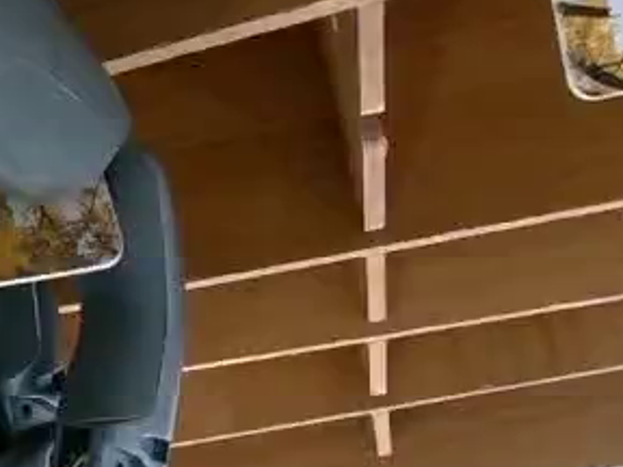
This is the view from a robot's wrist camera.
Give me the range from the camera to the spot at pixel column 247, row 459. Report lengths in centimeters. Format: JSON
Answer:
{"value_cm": 26.9}
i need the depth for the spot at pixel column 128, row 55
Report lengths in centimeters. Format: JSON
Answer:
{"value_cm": 14.9}
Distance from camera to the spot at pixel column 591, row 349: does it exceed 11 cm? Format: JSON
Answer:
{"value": true}
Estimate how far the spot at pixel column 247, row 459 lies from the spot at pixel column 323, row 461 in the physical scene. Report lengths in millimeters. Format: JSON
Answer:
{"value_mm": 21}
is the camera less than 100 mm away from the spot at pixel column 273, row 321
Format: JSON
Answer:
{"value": false}
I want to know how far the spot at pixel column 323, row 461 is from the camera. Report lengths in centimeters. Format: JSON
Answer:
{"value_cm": 26.7}
